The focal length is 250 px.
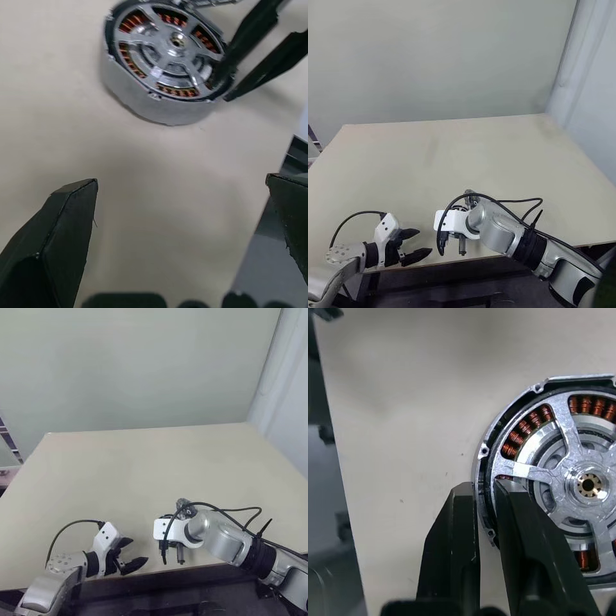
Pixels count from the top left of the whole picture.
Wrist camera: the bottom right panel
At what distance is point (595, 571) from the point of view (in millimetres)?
111

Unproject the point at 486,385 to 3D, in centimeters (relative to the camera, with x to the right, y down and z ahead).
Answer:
(1.3, -4.0, 13.2)

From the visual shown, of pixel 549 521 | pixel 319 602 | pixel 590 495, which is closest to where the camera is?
pixel 549 521

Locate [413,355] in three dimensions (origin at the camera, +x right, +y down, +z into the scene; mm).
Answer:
(-25, -55, 128)

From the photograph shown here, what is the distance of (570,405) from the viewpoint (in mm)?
112

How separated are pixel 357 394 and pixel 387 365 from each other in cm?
2.1

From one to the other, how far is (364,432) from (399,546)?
64mm

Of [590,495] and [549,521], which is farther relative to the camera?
[590,495]

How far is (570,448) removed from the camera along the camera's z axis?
0.355ft

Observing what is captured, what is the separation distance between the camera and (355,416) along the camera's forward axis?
0.130 meters

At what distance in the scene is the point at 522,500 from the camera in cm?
8.0

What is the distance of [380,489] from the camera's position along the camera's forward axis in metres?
0.133

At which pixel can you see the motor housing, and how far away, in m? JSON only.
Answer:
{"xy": [585, 488], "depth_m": 0.108}

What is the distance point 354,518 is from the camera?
0.132 metres

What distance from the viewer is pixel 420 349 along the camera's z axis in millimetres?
128

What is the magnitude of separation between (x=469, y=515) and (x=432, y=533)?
0.012 m

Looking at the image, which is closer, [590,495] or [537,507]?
[537,507]

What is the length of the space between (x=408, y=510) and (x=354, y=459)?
39 mm
